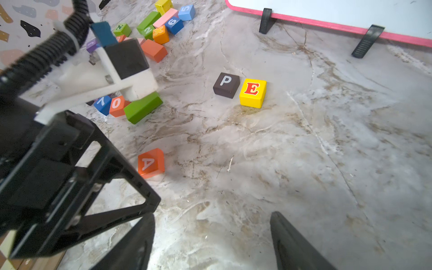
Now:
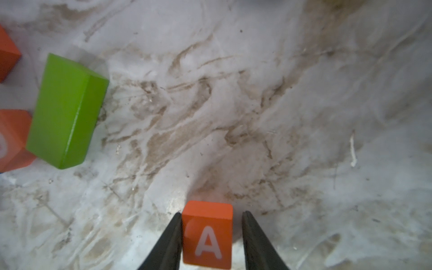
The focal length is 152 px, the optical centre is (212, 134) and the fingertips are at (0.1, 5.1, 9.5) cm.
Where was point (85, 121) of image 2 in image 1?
[145, 110]
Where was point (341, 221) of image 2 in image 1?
[212, 196]
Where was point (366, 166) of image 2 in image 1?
[233, 173]
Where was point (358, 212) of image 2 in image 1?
[221, 194]
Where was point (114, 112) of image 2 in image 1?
[157, 112]
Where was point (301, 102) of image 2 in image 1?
[219, 136]
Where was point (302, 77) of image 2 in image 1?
[223, 128]
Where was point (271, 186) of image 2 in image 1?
[193, 165]
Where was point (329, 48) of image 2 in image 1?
[236, 122]
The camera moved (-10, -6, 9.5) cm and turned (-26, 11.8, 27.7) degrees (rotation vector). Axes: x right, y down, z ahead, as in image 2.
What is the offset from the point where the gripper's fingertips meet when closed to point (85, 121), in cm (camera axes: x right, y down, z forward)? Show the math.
In image 1: (145, 110)
Lens distortion: small, but non-square pixels can throw off triangulation
Depth by eye ~ 9.6 cm
Right of the camera = (x - centre x) * depth / focal length = (85 - 212) * 9.6 / 152 = -8.0 cm
Down from the camera = (y - centre y) * depth / focal length = (121 - 134) * 9.6 / 152 = -0.8 cm
From the fingertips = (right, down, depth) - fingertips = (-8.0, -0.8, 9.6) - (0.1, 5.1, 9.5) = (-8.1, -5.9, 0.1) cm
Between the fingers? no
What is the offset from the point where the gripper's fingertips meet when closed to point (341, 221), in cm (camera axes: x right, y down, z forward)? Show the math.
In image 1: (212, 196)
Lens distortion: small
Corrected for the turn = (212, 196) rotated by (26, -11.8, -27.7) degrees = (193, 127)
Disparity in x = 193 - 341 = -148 px
Pixels from centre = 193 - 212 = -19 px
Depth = (focal length * move right - pixels from centre * move ahead) / disparity = (152 * (-10) - (-19) * 9.5) / (-148) = (-1520 - (-180.5)) / (-148) = -1339.5 / (-148) = 9.1 cm
Right of the camera ~ 7.7 cm
Down from the camera ~ 4.9 cm
From the fingertips = (right, down, depth) - fingertips = (7.7, 4.9, 9.1) - (0.1, 5.1, 9.5) = (7.6, -0.2, -0.4) cm
Between the fingers? no
